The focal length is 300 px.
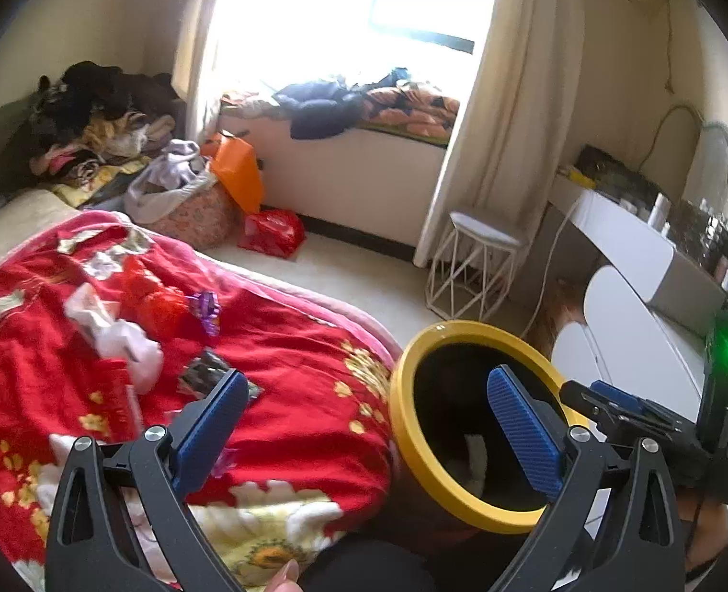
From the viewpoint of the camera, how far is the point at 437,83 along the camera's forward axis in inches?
47.45

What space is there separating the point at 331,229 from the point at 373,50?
1414mm

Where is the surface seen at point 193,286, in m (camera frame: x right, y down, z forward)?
(-0.225, -0.011, 0.343)

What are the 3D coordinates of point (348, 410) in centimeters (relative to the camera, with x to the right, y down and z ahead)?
(-1.5, 11.4, 27.7)

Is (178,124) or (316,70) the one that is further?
(316,70)

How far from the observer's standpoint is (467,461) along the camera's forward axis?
1.259 feet

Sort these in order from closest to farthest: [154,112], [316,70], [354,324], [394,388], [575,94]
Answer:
[394,388]
[354,324]
[575,94]
[154,112]
[316,70]

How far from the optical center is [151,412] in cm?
20.8

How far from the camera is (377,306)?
128.1 cm

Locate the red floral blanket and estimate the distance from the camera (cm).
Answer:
(292,371), 30.0 cm

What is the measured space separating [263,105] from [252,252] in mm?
875

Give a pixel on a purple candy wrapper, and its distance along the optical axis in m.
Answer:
(206,308), 0.302 m

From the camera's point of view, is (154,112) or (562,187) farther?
(154,112)

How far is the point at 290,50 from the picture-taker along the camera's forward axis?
1541 mm

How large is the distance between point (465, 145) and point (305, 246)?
3.219ft

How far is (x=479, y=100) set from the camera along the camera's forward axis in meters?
0.92

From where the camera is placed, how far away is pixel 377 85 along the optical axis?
124.3 centimetres

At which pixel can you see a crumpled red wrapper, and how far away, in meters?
(165, 306), 0.267 meters

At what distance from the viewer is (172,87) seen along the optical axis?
120.8 cm

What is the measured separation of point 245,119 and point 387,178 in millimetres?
946
